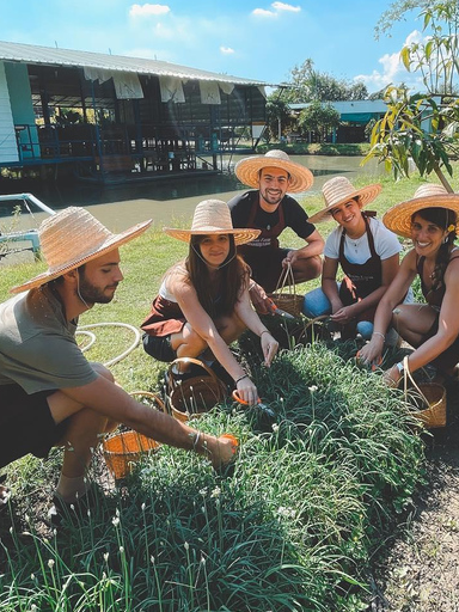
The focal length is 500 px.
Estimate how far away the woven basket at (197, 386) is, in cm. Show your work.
Opposite edges: (186, 357), (186, 420)
Actual span ≈ 32.5 cm
Span in pixels = 420 − 357 = 63 px
Distance = focal length × actual span / span in pixels = 500 × 32.5 / 63 = 257.9 cm
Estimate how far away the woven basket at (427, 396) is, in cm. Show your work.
Opposite edges: (408, 355), (437, 428)
Actual span ≈ 38.9 cm
Span in pixels = √((437 − 408)² + (428 − 355)²) = 79 px
Distance = focal length × actual span / span in pixels = 500 × 38.9 / 79 = 246.2 cm
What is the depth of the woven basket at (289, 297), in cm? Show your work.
Opposite edges: (282, 269), (300, 314)
Actual span ≈ 33.4 cm
Span in pixels = √((300 − 282)² + (314 − 269)²) = 48 px
Distance = focal length × actual span / span in pixels = 500 × 33.4 / 48 = 347.9 cm
